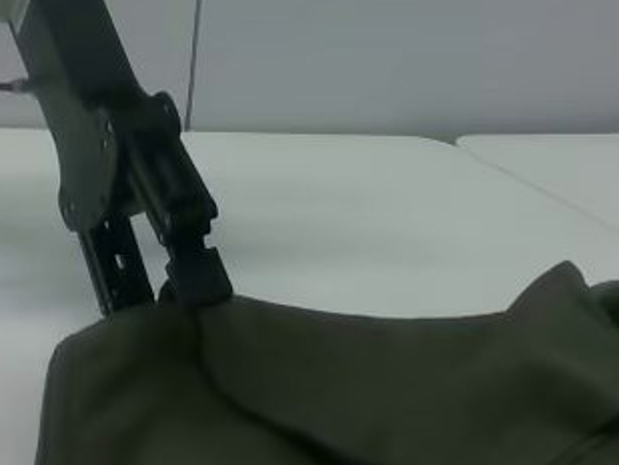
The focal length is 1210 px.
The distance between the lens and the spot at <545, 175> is 88 cm.
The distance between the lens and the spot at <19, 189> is 71 cm.
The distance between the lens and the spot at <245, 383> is 47 cm.
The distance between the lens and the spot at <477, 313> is 61 cm.
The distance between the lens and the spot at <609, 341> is 56 cm.
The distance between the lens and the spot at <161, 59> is 87 cm.
